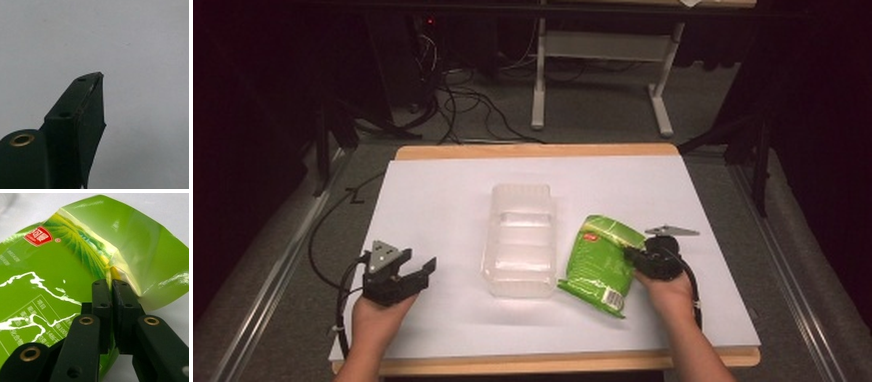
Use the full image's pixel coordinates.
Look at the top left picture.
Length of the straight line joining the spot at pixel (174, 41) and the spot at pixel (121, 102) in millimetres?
77 millimetres
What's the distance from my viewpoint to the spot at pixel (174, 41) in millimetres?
216 millimetres
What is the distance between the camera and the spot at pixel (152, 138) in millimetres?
168 millimetres
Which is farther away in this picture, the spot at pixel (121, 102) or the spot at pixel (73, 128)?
the spot at pixel (121, 102)
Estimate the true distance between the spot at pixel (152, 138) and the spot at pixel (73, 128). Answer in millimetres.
106 millimetres
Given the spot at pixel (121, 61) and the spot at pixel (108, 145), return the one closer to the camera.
the spot at pixel (108, 145)
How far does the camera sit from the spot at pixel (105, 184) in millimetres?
155 millimetres
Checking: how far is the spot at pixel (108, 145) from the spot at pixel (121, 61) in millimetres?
72 millimetres
